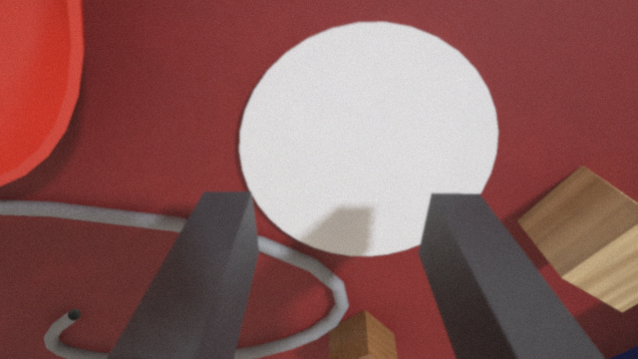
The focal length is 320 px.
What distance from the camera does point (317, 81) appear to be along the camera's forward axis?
0.11 m

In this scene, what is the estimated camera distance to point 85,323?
0.19 metres

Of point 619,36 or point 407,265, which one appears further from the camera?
point 407,265

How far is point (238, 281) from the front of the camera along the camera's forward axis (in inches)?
3.09

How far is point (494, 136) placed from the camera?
0.375ft

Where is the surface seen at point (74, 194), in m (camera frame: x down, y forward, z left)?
(0.007, 0.143, 0.109)

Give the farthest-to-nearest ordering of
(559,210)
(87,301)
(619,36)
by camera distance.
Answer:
(87,301) → (559,210) → (619,36)

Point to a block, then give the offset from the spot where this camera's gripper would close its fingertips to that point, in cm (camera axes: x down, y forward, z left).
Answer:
(589, 236), offset (0.6, 0.8, -8.4)

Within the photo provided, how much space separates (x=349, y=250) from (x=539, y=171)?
8.3 centimetres

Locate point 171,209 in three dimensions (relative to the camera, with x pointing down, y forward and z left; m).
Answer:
(0.014, 0.144, 0.066)

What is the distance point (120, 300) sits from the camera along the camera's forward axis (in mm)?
178

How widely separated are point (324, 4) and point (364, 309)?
0.473 feet

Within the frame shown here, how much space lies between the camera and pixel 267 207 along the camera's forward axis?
0.445 feet

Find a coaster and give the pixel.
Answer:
(366, 137)

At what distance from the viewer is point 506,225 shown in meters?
0.14

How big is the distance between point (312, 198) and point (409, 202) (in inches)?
1.55

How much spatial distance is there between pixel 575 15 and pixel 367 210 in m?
0.09

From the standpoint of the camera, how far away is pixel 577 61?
104 mm

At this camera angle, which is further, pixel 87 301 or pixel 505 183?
pixel 87 301
